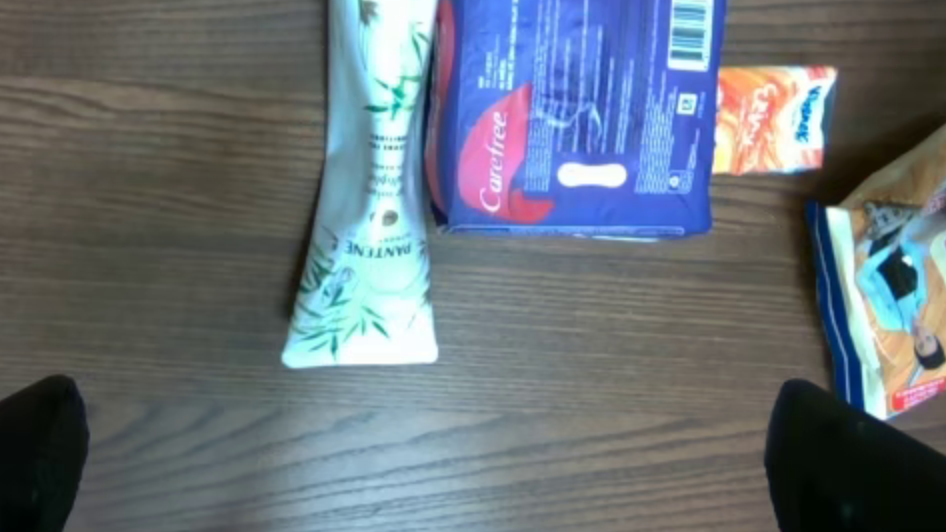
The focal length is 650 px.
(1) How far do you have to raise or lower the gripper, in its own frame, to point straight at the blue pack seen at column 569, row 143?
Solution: 31 mm down.
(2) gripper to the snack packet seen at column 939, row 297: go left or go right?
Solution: right
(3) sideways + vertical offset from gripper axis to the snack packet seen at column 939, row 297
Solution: 267 mm right / 123 mm down.
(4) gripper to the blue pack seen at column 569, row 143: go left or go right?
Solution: right
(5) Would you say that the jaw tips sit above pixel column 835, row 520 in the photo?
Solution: Yes.
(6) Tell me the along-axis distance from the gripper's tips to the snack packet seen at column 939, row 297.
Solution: 200 mm forward.
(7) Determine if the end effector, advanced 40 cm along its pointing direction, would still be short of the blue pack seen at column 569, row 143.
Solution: No
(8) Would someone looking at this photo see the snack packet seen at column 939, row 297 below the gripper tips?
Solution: No.
